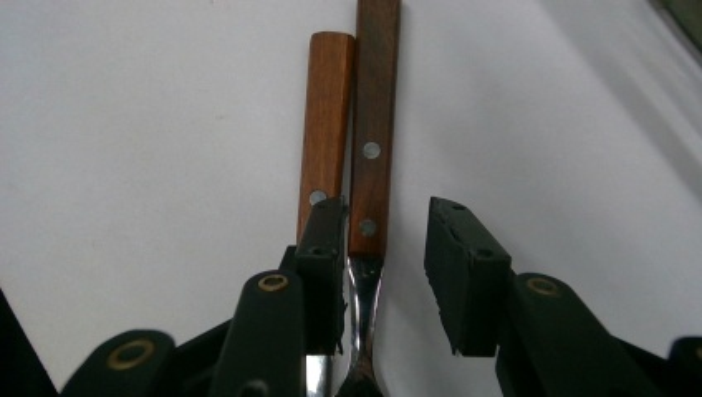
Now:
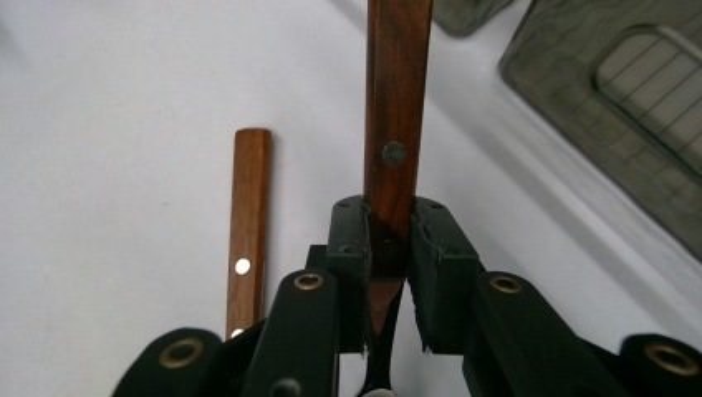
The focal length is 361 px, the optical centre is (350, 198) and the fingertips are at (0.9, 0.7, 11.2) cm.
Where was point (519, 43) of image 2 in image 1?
out of view
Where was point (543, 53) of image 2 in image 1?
out of view
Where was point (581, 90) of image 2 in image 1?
out of view
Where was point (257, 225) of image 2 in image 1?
[336, 153]
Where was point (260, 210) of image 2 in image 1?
[341, 135]
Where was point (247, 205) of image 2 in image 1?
[325, 127]
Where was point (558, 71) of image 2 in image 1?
out of view
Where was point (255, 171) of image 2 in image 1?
[336, 86]
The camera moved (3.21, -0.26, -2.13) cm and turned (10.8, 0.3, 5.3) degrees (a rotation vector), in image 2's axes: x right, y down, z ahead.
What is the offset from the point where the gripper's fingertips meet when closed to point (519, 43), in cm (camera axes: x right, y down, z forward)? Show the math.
Match in image 1: out of view, so can't triangulate
Depth ≈ 14.4 cm
Right of the camera = (x − centre x) × depth / focal length = (519 − 350) × 14.4 / 361 = 6.7 cm
Down from the camera = (y − centre y) × depth / focal length = (43 − 198) × 14.4 / 361 = -6.2 cm
Offset = (right, down, depth) − fingertips = (6.7, -6.2, 14.4) − (0.9, 0.7, 11.2) = (5.8, -6.9, 3.2) cm
Is that point where the fingertips would close? no
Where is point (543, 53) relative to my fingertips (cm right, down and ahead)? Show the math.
Match in image 1: out of view, so can't triangulate
Depth ≈ 13.7 cm
Right of the camera = (x − centre x) × depth / focal length = (543 − 350) × 13.7 / 361 = 7.3 cm
Down from the camera = (y − centre y) × depth / focal length = (53 − 198) × 13.7 / 361 = -5.5 cm
Offset = (right, down, depth) − fingertips = (7.3, -5.5, 13.7) − (0.9, 0.7, 11.2) = (6.4, -6.2, 2.5) cm
Is that point where the fingertips would close? no
